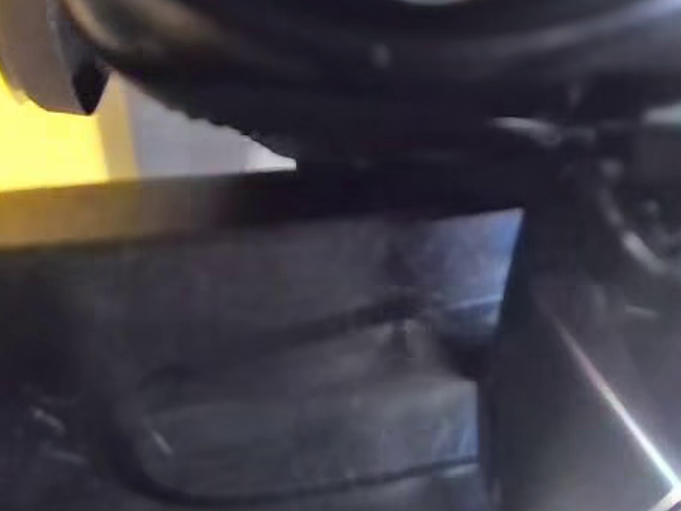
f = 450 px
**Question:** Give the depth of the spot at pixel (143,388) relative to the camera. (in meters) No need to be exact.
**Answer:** Depth: 0.07 m.

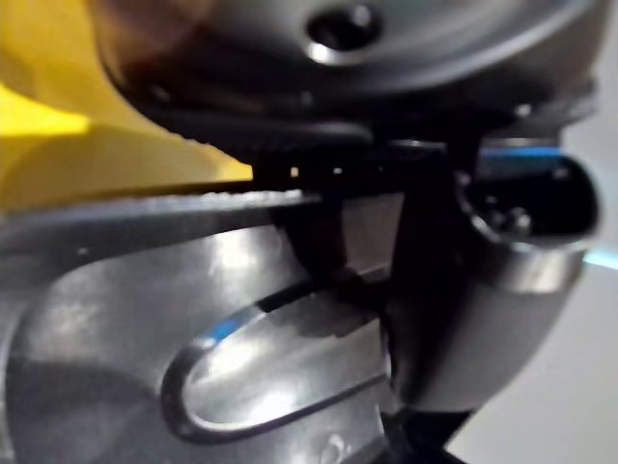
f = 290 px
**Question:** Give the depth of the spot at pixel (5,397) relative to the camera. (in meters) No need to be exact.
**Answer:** Depth: 0.05 m.

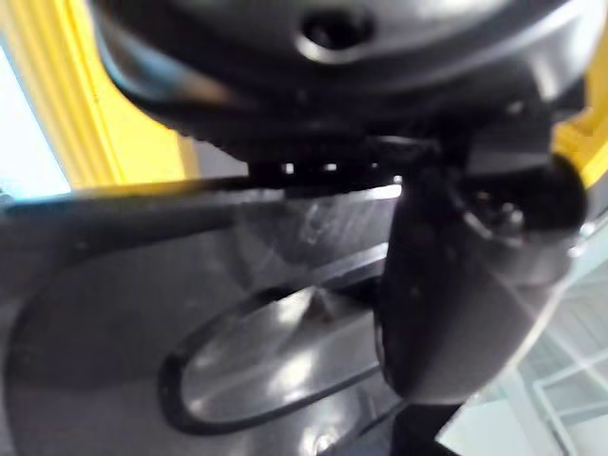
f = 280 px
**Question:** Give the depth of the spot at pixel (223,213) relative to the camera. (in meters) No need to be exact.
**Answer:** Depth: 0.07 m.

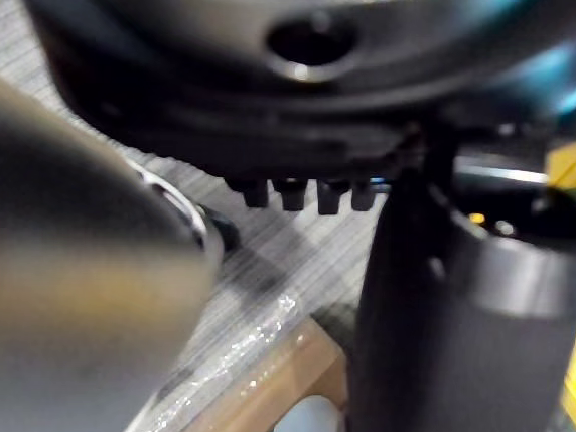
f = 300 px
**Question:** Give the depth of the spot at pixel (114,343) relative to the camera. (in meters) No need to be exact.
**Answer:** Depth: 0.11 m.

